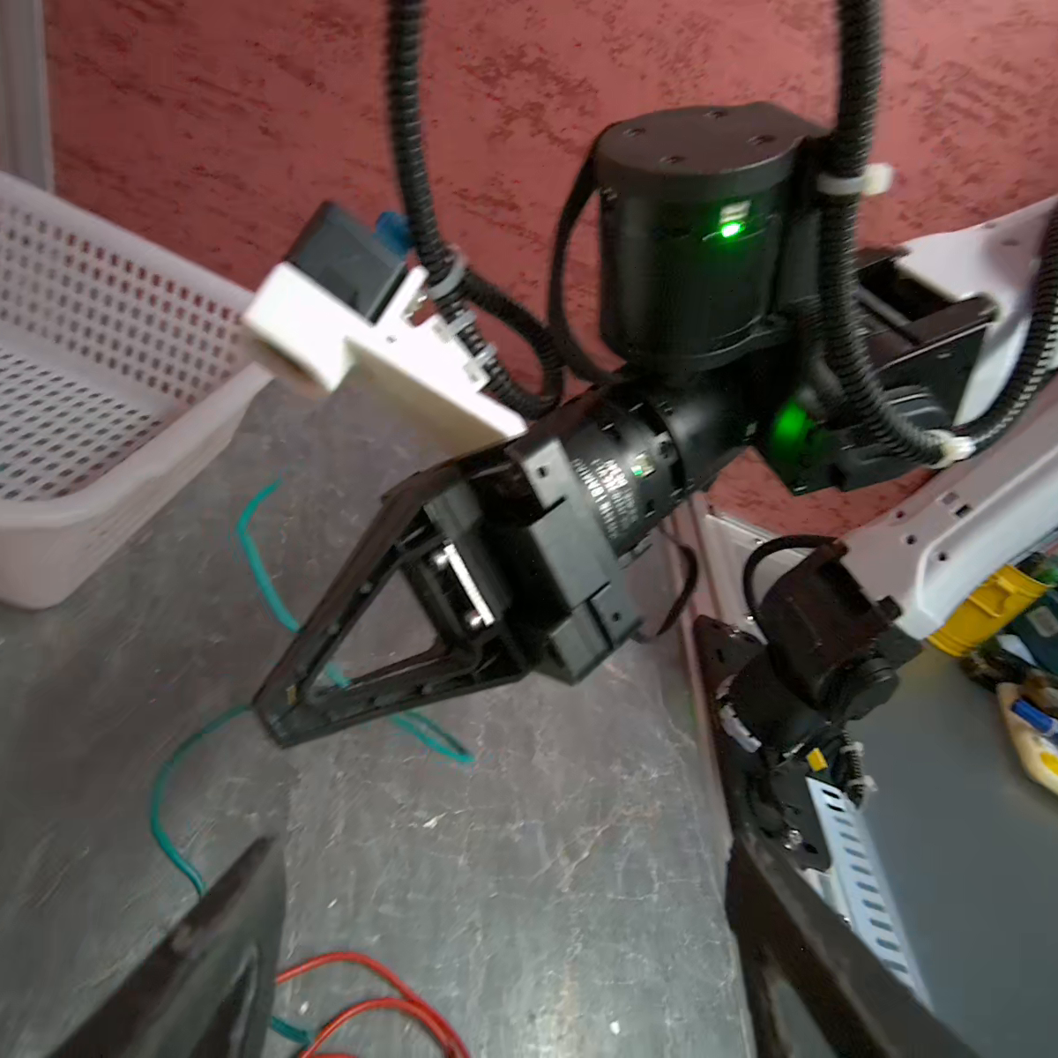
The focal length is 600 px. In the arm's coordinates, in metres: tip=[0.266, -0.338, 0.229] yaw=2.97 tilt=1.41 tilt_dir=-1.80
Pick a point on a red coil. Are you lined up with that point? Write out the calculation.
Red coil: pixel (380, 1008)
Where the gripper would land if lowered straight down: below the picture
Gap right in the picture ≈ 0.025 m
Gap up in the picture ≈ 0.044 m
Picture right, in the arm's axes = (cos(yaw), sin(yaw)) = (cos(2.97), sin(2.97)) = (-0.985, 0.171)
Picture up, in the arm's axes = (-sin(yaw), cos(yaw)) = (-0.171, -0.985)
Move = gap right × picture right + gap up × picture up = 0.025 × (-0.985, 0.171) + 0.044 × (-0.171, -0.985) = (-0.032, -0.039) m
Goal = tip + move = (0.266, -0.338) + (-0.032, -0.039) = (0.234, -0.377) m
Distance to move = √((-0.032)² + (-0.039)²) = 0.050 m
Lined up (within 0.02 m)? 0.050 ≥ 0.02, so no
